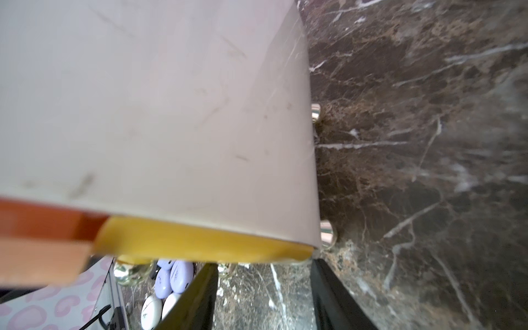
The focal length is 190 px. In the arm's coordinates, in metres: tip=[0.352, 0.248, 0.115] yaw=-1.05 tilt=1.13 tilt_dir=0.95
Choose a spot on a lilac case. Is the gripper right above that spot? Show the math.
Lilac case: at (162, 285)
Where the gripper would land: (262, 270)
Error right in the picture ≈ -0.311 m
Error up in the picture ≈ -0.018 m
Picture right, in the arm's axes = (cos(yaw), sin(yaw)) = (cos(-1.05), sin(-1.05)) = (0.498, -0.867)
Picture up, in the arm's axes = (-sin(yaw), cos(yaw)) = (0.867, 0.498)
Move = error right × picture right + error up × picture up = -0.311 × (0.498, -0.867) + (-0.018) × (0.867, 0.498) = (-0.170, 0.261) m
New position = tip + move = (0.352, 0.248) + (-0.170, 0.261) = (0.182, 0.509) m
Length of the move = √((-0.170)² + 0.261²) = 0.311 m
Lined up (within 0.02 m)? 0.311 ≥ 0.02, so no
